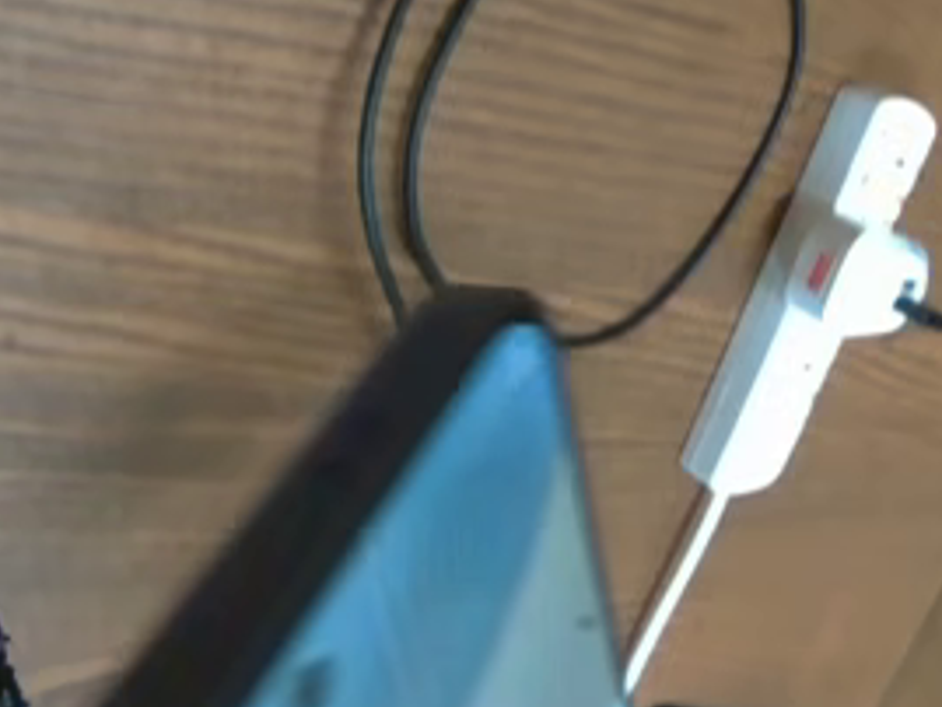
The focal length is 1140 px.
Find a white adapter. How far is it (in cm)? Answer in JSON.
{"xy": [838, 274], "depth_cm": 49.8}
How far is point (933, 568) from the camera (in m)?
0.859
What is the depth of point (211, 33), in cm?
32.6
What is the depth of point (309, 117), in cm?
35.7
